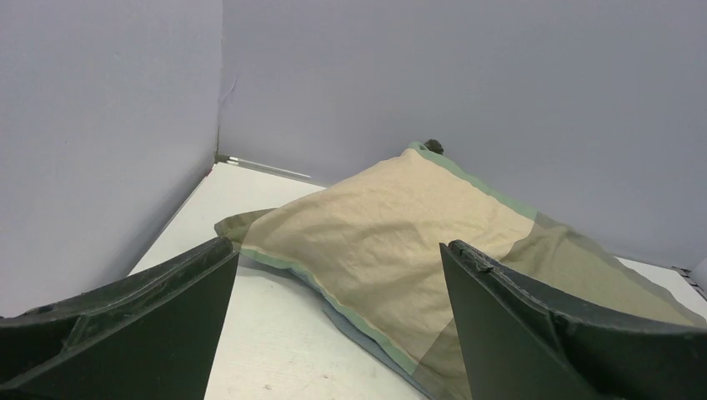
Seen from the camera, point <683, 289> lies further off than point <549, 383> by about 72.1 cm.
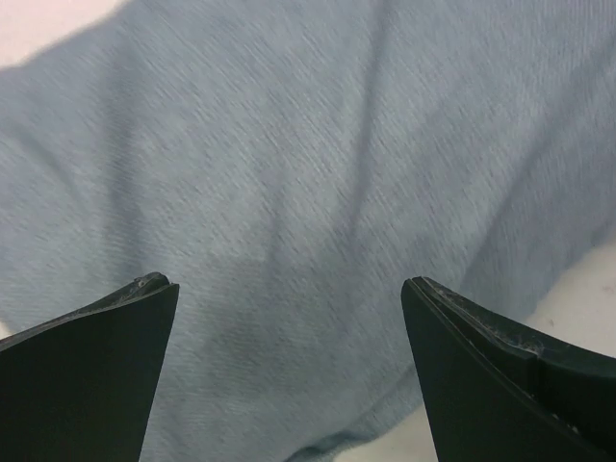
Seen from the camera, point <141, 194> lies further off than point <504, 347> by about 16.5 cm.
